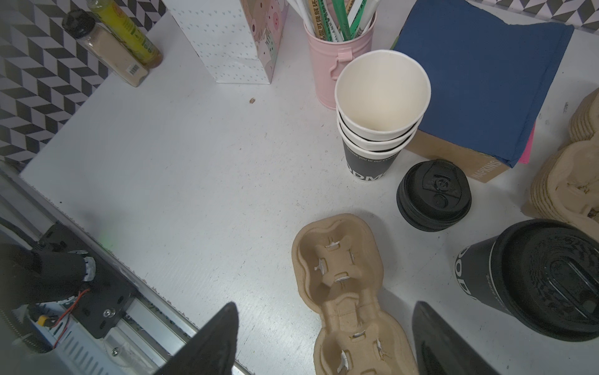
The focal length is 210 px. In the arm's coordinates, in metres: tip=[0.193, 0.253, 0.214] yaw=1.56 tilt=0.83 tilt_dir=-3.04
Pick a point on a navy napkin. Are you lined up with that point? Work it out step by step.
Navy napkin: pixel (480, 74)
Where the gripper would land, going straight down: (330, 292)
Gap right in the image ≈ 0.209 m
Gap up in the image ≈ 0.260 m
Image right, in the arm's axes = (cos(yaw), sin(yaw)) = (cos(1.56), sin(1.56)) = (0.011, 1.000)
Image up, in the arm's axes = (-sin(yaw), cos(yaw)) = (-1.000, 0.011)
Move = gap right × image right + gap up × image up = 0.209 × (0.011, 1.000) + 0.260 × (-1.000, 0.011) = (-0.258, 0.212) m
Goal = tip + move = (0.193, 0.253) + (-0.258, 0.212) = (-0.065, 0.465) m
Length of the move = √((-0.258)² + 0.212²) = 0.334 m
Lined up (within 0.02 m)? 0.334 ≥ 0.02, so no
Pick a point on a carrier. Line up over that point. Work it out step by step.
Carrier: pixel (337, 282)
Where the gripper would land, going straight down: (330, 292)
Gap right in the image ≈ 0.008 m
Gap up in the image ≈ 0.010 m
Image right, in the arm's axes = (cos(yaw), sin(yaw)) = (cos(1.56), sin(1.56)) = (0.011, 1.000)
Image up, in the arm's axes = (-sin(yaw), cos(yaw)) = (-1.000, 0.011)
Move = gap right × image right + gap up × image up = 0.008 × (0.011, 1.000) + 0.010 × (-1.000, 0.011) = (-0.010, 0.008) m
Goal = tip + move = (0.193, 0.253) + (-0.010, 0.008) = (0.183, 0.261) m
Length of the move = √((-0.010)² + 0.008²) = 0.013 m
Already lined up (within 0.02 m)? 0.013 < 0.02, so yes
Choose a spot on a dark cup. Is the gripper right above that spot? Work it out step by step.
Dark cup: pixel (535, 278)
Where the gripper would land, going straight down: (330, 292)
Gap right in the image ≈ 0.160 m
Gap up in the image ≈ 0.016 m
Image right, in the arm's axes = (cos(yaw), sin(yaw)) = (cos(1.56), sin(1.56)) = (0.011, 1.000)
Image up, in the arm's axes = (-sin(yaw), cos(yaw)) = (-1.000, 0.011)
Move = gap right × image right + gap up × image up = 0.160 × (0.011, 1.000) + 0.016 × (-1.000, 0.011) = (-0.014, 0.160) m
Goal = tip + move = (0.193, 0.253) + (-0.014, 0.160) = (0.179, 0.413) m
Length of the move = √((-0.014)² + 0.160²) = 0.161 m
Lined up (within 0.02 m)? 0.161 ≥ 0.02, so no
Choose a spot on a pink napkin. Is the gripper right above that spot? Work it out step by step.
Pink napkin: pixel (527, 149)
Where the gripper would land, going straight down: (330, 292)
Gap right in the image ≈ 0.253 m
Gap up in the image ≈ 0.162 m
Image right, in the arm's axes = (cos(yaw), sin(yaw)) = (cos(1.56), sin(1.56)) = (0.011, 1.000)
Image up, in the arm's axes = (-sin(yaw), cos(yaw)) = (-1.000, 0.011)
Move = gap right × image right + gap up × image up = 0.253 × (0.011, 1.000) + 0.162 × (-1.000, 0.011) = (-0.159, 0.255) m
Goal = tip + move = (0.193, 0.253) + (-0.159, 0.255) = (0.034, 0.508) m
Length of the move = √((-0.159)² + 0.255²) = 0.301 m
Lined up (within 0.02 m)? 0.301 ≥ 0.02, so no
